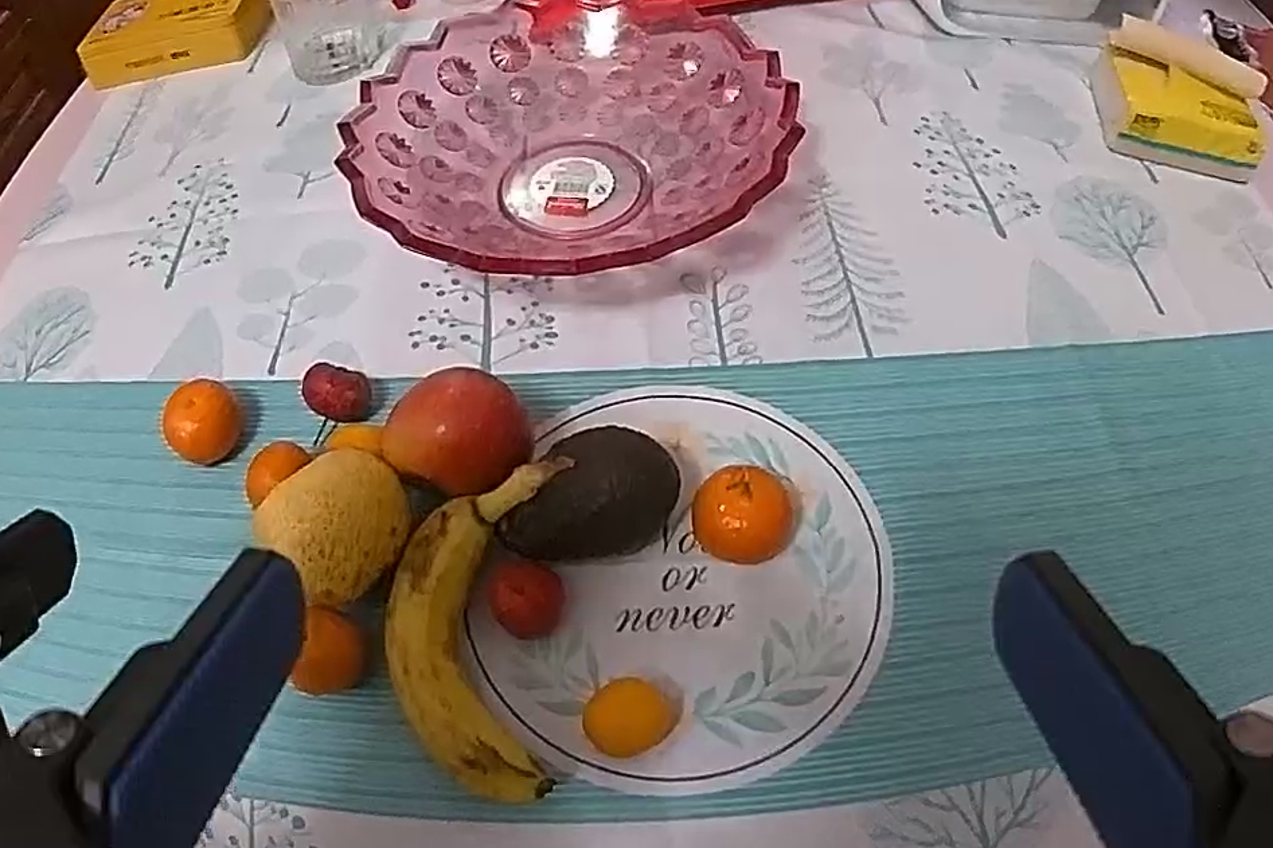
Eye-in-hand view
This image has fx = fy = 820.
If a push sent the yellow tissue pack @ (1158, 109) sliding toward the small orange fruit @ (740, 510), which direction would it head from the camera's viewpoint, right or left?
left
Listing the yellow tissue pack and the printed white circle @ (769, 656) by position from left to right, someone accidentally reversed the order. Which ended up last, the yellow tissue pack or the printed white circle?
the printed white circle
